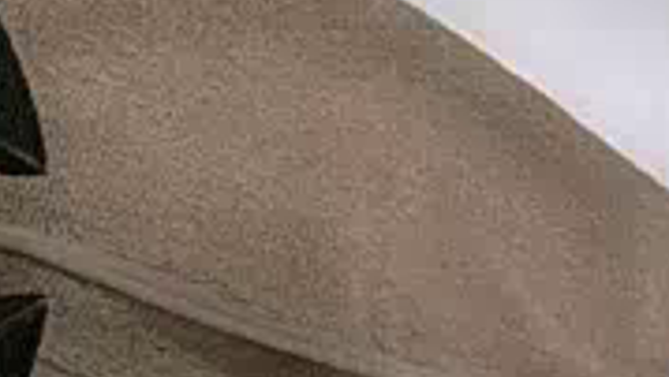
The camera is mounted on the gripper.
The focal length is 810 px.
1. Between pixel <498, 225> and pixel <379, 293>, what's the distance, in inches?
2.6 in
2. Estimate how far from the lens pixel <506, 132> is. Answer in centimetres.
32.4 cm
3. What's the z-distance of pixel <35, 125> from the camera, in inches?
7.2 in
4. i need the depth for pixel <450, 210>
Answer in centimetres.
29.9 cm
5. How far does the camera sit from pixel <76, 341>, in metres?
0.212 m
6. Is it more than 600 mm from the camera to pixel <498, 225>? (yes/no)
no
